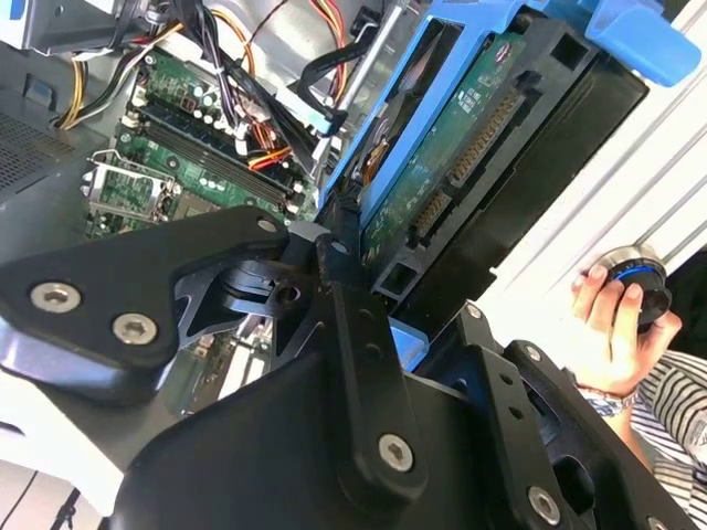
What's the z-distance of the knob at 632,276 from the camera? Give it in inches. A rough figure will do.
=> I'd say 16in.
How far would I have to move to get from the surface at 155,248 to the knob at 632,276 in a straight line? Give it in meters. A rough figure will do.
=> They're about 0.46m apart.
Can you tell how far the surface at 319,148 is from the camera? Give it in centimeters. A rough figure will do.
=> Around 24cm.
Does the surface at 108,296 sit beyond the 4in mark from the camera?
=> nope
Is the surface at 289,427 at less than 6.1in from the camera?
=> yep
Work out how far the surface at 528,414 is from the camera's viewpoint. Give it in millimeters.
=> Depth: 85mm.
